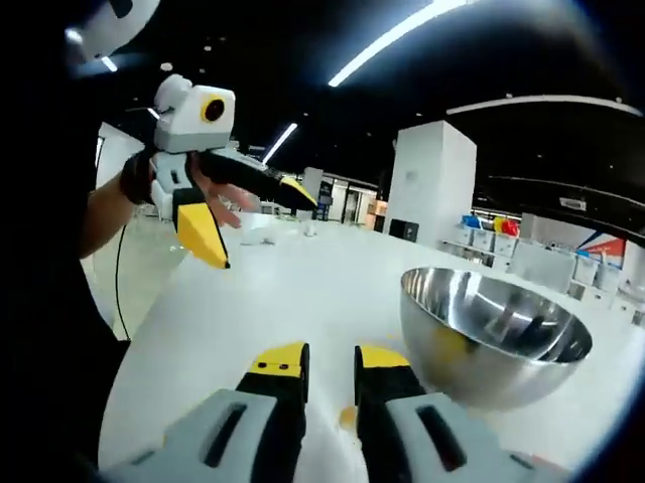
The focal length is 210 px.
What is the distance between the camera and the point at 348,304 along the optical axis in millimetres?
305

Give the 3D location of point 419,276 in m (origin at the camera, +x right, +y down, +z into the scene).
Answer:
(0.090, 0.035, 0.205)

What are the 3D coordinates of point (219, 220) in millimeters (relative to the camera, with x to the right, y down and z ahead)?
(-137, -27, 231)

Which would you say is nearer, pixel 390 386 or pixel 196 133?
pixel 390 386

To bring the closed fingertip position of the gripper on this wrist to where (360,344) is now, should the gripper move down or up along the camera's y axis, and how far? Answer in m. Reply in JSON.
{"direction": "down", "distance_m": 0.053}

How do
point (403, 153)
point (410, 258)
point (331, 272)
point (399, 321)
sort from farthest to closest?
point (403, 153), point (410, 258), point (331, 272), point (399, 321)

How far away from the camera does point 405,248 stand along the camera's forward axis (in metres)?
1.030

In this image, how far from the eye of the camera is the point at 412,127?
297.0cm

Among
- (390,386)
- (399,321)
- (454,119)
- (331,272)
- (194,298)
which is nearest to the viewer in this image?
(390,386)

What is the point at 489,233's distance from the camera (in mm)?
1898

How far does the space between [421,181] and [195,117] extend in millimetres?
3134

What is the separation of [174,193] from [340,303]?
0.844 ft

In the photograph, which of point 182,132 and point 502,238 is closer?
point 182,132

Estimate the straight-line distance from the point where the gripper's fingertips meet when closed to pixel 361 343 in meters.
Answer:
0.098

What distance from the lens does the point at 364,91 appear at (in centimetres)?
250.3

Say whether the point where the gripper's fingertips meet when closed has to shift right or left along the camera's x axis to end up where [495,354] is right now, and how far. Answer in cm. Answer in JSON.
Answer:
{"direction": "right", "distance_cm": 6.3}

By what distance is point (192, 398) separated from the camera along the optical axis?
0.091m

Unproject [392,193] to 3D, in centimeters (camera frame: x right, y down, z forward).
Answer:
(99.1, -80.9, 334.6)

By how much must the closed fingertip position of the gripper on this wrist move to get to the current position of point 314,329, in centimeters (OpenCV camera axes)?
(-3.1, 4.2, 9.6)

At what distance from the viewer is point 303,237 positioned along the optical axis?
32.62 inches

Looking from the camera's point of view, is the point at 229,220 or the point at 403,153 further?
the point at 403,153

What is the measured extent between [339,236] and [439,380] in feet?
3.077

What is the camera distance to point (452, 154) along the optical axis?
101.03 inches

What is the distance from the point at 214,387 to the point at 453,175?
3306mm

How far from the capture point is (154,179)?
10.8cm

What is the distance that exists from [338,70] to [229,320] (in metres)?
2.769

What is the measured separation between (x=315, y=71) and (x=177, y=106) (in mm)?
3054
